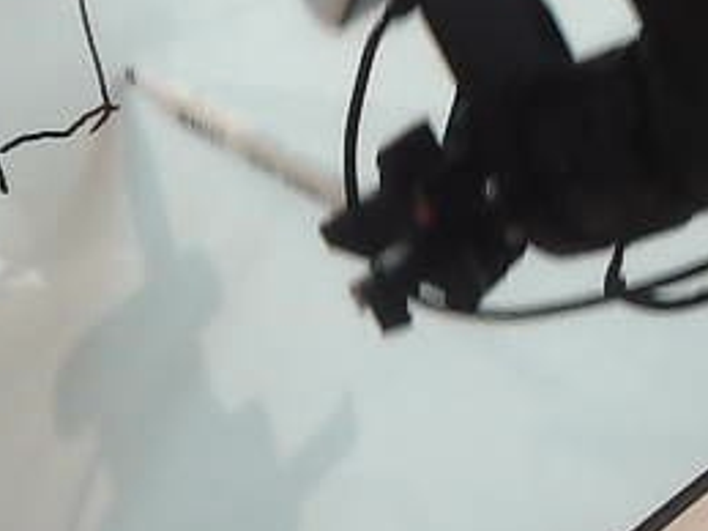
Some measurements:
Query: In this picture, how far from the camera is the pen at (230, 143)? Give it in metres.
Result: 0.537
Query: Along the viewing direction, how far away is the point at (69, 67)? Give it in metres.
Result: 0.484
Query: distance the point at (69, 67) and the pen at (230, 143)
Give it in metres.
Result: 0.082
